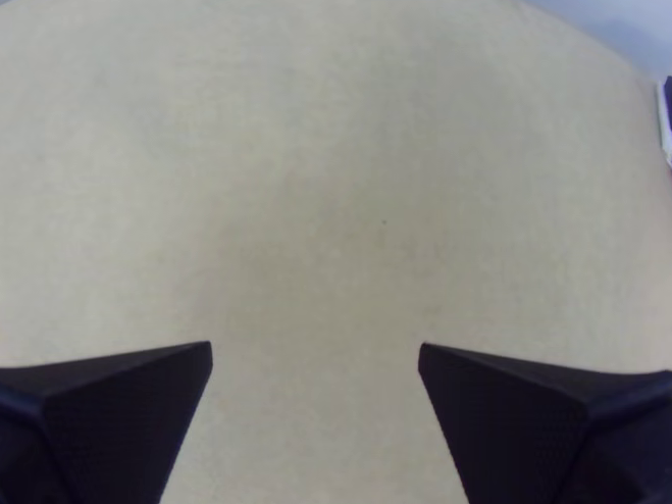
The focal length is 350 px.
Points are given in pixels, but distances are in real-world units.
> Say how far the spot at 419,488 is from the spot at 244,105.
About 10.9 in apart.
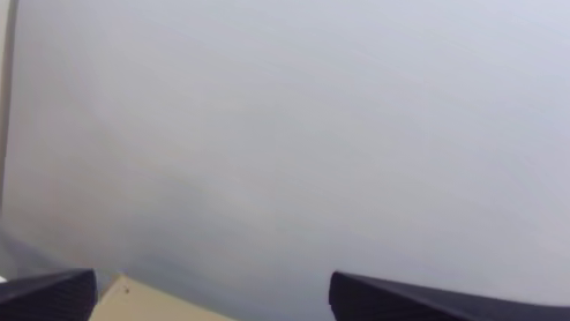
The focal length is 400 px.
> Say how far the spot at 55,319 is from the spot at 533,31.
About 25.7 in apart.
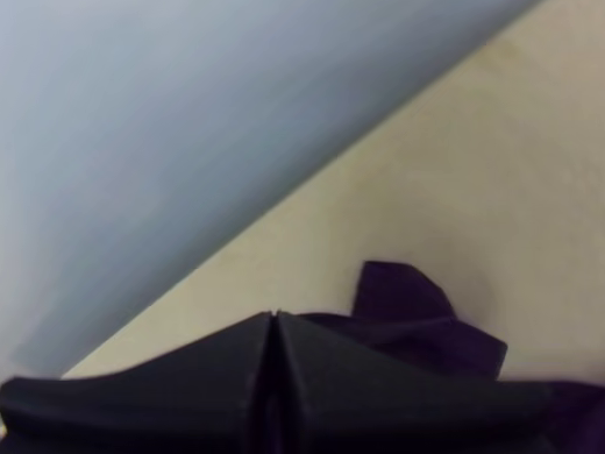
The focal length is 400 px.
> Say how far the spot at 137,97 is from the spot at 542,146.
About 12.2 in apart.
